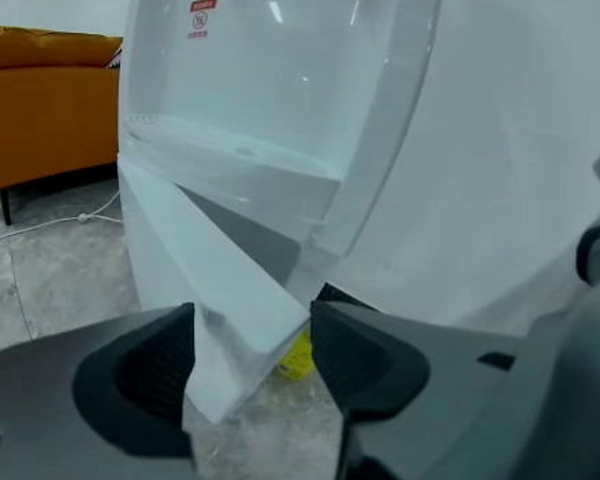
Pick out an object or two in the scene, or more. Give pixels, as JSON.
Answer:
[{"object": "orange sofa", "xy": [40, 118]}]

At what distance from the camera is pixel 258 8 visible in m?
0.103

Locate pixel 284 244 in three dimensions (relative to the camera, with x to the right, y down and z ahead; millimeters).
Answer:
(-16, 5, 226)

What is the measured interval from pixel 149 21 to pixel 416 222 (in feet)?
1.807

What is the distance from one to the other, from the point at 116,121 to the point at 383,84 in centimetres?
96.4

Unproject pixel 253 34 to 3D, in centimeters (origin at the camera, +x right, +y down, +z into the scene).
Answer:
(-3.0, -16.9, 11.6)

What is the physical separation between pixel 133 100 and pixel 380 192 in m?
0.267

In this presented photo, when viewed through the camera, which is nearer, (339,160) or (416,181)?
(339,160)

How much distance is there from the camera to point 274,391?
414 millimetres

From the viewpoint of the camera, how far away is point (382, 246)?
486 millimetres

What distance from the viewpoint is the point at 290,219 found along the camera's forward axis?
0.523ft

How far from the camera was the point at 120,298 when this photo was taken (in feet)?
1.317

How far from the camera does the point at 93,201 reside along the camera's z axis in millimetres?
585

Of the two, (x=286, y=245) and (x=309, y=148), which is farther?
(x=286, y=245)

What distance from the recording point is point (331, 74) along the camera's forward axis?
123mm

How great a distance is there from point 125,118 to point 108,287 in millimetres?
480

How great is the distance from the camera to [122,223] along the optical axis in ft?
1.907

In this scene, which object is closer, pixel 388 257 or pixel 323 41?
pixel 323 41
